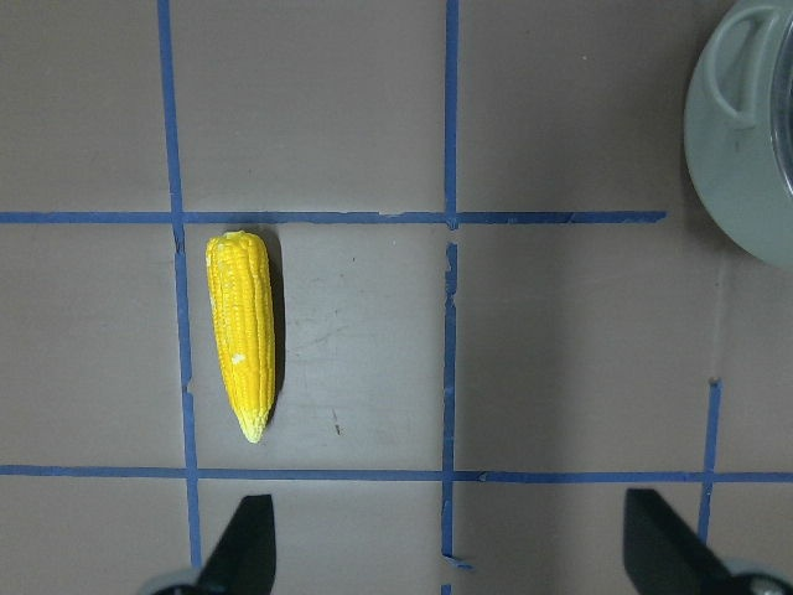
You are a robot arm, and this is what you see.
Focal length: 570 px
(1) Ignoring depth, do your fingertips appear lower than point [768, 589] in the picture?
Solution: no
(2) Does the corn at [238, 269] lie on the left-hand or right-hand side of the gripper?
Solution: left
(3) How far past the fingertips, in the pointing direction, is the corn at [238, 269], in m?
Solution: about 0.313 m
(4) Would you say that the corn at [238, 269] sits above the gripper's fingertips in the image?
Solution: yes
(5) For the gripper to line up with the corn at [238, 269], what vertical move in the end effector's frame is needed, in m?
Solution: 0.049 m up
